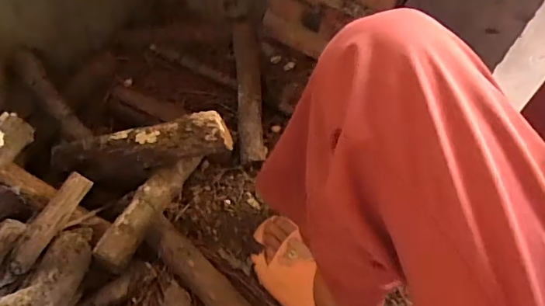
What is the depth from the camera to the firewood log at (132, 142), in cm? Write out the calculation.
Opposite edges: (51, 165), (228, 128)
Actual size parallel to the image plane ≈ 27.2 cm
Apparent size = √((228 − 51)² + (165 − 128)²) = 181 px
Focal length ≈ 470 px
Depth = focal length × actual size ÷ apparent size = 470 × 27.2 ÷ 181 = 70.6 cm
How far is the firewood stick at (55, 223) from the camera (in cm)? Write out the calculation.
Opposite edges: (86, 178), (11, 271)
Actual size parallel to the image plane ≈ 15.9 cm
Apparent size = √((86 − 11)² + (271 − 178)²) = 119 px
Depth = focal length × actual size ÷ apparent size = 470 × 15.9 ÷ 119 = 62.8 cm
